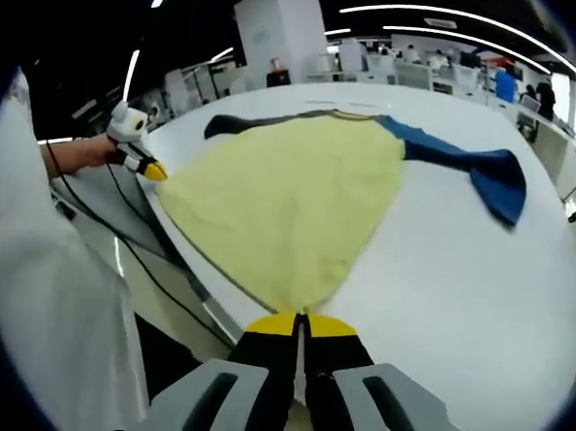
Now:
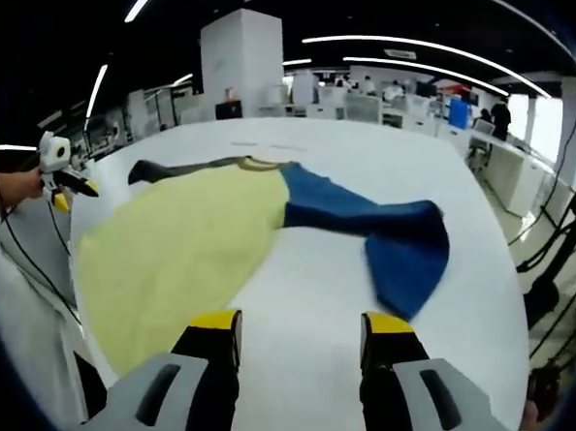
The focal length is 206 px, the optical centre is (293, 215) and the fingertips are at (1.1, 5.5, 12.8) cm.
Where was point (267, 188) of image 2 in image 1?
[374, 132]
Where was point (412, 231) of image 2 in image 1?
[499, 171]
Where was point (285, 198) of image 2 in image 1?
[396, 139]
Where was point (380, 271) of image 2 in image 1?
[487, 193]
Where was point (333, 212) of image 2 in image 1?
[445, 152]
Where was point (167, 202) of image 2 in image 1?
[268, 146]
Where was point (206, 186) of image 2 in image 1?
[307, 131]
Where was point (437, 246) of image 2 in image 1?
[517, 183]
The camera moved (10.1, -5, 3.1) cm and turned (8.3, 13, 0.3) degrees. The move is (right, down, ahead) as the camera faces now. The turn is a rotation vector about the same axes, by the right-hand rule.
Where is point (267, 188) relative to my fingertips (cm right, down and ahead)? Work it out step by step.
Same point in image 1: (374, 132)
Lens distortion: too large to triangulate
Depth ≈ 31.2 cm
Right of the camera = (x - centre x) * depth / focal length = (267 - 293) * 31.2 / 206 = -3.9 cm
Down from the camera = (y - centre y) * depth / focal length = (188 - 215) * 31.2 / 206 = -4.1 cm
Offset = (right, down, depth) - fingertips = (-3.9, -4.1, 31.2) - (1.1, 5.5, 12.8) = (-5.0, -9.6, 18.4) cm
Would the fingertips close on that exact spot? no
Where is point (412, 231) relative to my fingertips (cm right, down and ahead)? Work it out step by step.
Same point in image 1: (499, 171)
Lens distortion: too large to triangulate
Depth ≈ 20.2 cm
Right of the camera ≈ 13.3 cm
Down from the camera ≈ 1.9 cm
Offset = (right, down, depth) - fingertips = (13.3, 1.9, 20.2) - (1.1, 5.5, 12.8) = (12.2, -3.6, 7.4) cm
Would the fingertips close on that exact spot? no
